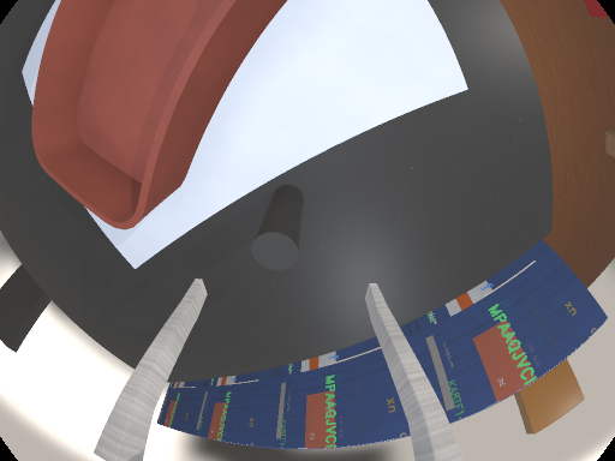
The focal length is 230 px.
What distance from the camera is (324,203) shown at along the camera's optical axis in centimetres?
20.5

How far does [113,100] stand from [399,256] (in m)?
0.342

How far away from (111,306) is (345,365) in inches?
19.11

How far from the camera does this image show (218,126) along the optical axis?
0.168 m

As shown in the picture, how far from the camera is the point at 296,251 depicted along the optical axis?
13.9 cm

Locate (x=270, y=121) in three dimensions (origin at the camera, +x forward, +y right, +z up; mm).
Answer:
(167, -29, 86)

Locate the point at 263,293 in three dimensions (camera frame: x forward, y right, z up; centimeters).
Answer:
(27.2, -5.4, -7.7)

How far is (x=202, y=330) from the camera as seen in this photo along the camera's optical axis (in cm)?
33.4

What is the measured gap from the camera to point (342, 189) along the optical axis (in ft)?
0.646

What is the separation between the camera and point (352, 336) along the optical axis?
320 millimetres

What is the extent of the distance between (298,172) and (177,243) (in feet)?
0.533

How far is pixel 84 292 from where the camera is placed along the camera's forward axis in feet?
1.071

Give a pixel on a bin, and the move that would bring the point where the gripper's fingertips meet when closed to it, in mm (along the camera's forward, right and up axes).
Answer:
(135, 94), offset (15, -145, 161)

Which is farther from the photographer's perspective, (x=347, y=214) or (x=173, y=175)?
(x=347, y=214)

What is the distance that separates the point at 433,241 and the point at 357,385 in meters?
0.273

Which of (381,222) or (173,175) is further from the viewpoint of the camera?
(381,222)

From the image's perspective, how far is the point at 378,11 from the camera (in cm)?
11.3

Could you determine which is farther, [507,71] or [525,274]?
[525,274]
